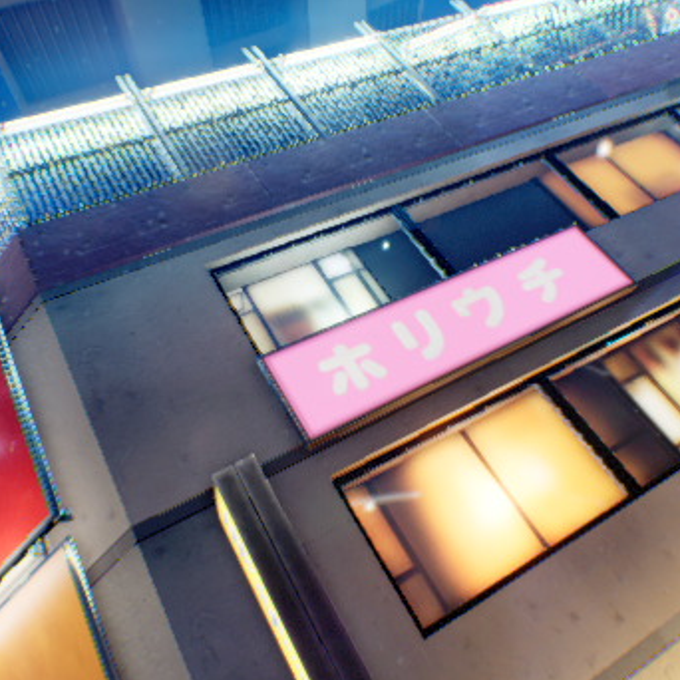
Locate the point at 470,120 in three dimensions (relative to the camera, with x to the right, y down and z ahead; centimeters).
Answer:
(198, -337, 961)

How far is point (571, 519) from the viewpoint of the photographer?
271 inches

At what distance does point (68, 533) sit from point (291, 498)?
223cm

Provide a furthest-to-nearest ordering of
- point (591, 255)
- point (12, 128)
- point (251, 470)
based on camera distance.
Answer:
1. point (12, 128)
2. point (591, 255)
3. point (251, 470)

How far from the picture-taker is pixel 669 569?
6.06 meters

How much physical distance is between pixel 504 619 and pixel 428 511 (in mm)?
1376

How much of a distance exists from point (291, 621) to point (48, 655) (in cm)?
271

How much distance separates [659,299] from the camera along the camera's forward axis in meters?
7.95

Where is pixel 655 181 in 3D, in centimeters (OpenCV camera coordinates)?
(507, -256, 1021)

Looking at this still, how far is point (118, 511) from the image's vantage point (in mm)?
5919

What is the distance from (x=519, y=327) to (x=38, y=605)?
5.69 meters

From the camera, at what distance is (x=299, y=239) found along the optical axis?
810cm

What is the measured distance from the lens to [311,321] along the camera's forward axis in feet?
26.3

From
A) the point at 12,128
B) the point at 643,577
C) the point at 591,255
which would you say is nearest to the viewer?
the point at 643,577

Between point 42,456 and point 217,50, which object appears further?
point 217,50

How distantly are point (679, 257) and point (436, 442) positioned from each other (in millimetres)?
4212

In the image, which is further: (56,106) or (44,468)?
(56,106)

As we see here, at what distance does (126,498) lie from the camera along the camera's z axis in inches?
233

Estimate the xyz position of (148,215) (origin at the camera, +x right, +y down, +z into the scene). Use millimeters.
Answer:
(-2408, -1568, 7891)

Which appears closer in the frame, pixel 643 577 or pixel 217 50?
pixel 643 577

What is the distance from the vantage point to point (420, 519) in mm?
6730

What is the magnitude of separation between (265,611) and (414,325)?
334 centimetres

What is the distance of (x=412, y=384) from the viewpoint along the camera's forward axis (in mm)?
6737
